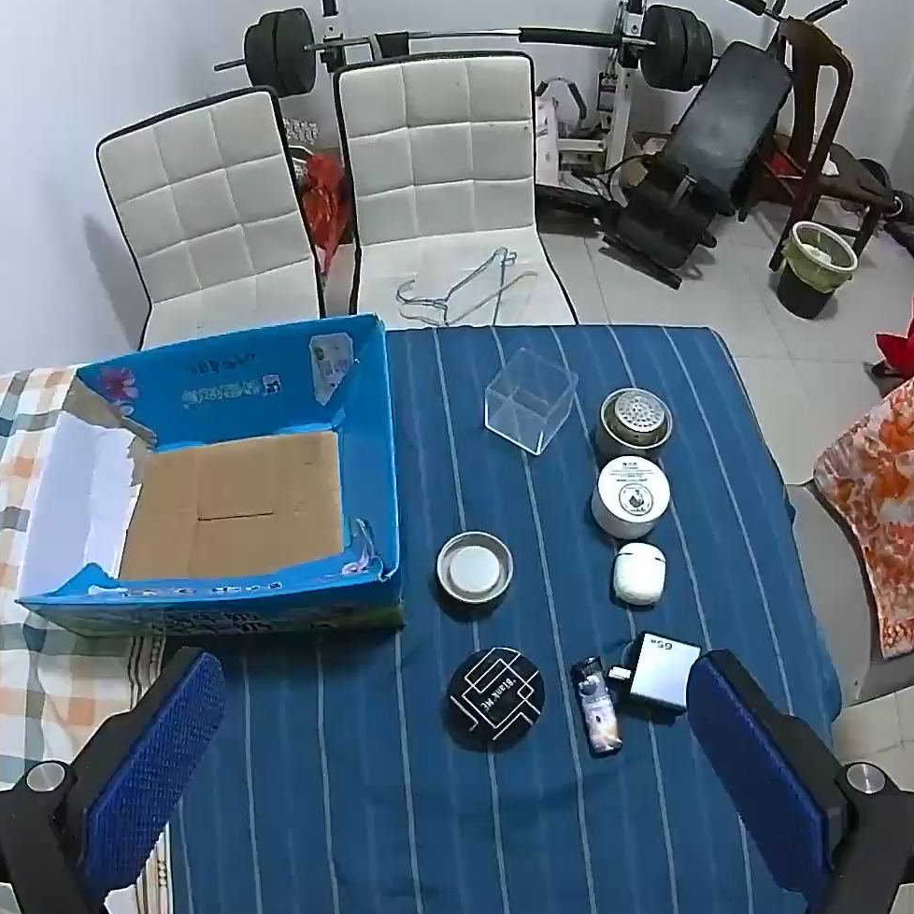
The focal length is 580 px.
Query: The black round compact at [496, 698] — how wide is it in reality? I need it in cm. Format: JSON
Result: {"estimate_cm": 8.1}
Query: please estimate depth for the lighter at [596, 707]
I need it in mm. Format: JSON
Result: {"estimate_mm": 471}
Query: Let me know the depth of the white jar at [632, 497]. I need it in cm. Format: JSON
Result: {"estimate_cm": 53.7}
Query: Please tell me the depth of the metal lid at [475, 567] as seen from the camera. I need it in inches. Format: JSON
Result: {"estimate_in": 20.9}
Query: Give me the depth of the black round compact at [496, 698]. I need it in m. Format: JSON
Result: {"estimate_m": 0.460}
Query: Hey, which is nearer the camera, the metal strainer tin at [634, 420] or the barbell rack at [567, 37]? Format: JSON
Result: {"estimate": "metal strainer tin"}
